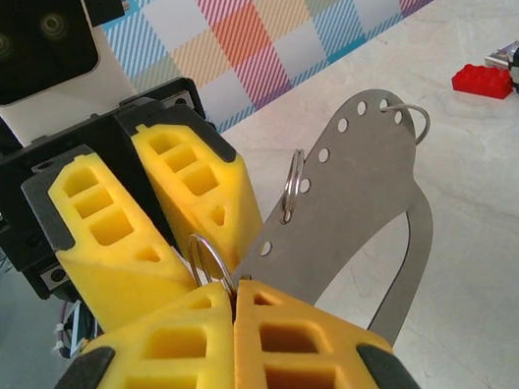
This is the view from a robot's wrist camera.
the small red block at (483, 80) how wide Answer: Something like 4 centimetres.
